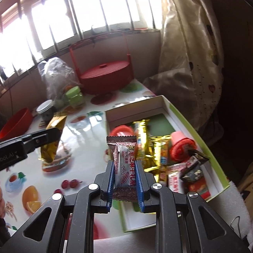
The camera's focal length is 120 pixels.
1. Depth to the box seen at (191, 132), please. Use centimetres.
It's about 18.7 centimetres away.
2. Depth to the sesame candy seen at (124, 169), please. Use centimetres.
It's about 10.6 centimetres away.
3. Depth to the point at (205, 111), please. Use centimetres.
It's about 46.5 centimetres away.
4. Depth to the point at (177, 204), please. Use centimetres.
It's about 6.2 centimetres away.
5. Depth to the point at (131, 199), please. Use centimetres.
It's about 9.6 centimetres away.
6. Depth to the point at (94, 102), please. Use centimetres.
It's about 39.0 centimetres away.
